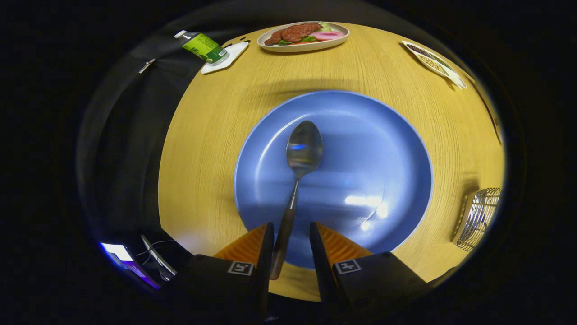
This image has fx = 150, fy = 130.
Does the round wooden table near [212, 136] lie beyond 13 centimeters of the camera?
Yep.
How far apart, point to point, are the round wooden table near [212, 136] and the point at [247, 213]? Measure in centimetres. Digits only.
15.8
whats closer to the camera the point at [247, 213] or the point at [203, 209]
point at [247, 213]
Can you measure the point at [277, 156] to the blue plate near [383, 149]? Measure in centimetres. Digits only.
11.7
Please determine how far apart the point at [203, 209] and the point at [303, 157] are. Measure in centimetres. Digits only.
19.2
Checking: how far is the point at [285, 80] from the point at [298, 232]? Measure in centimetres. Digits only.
23.8
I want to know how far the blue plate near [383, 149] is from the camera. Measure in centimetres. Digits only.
13.4
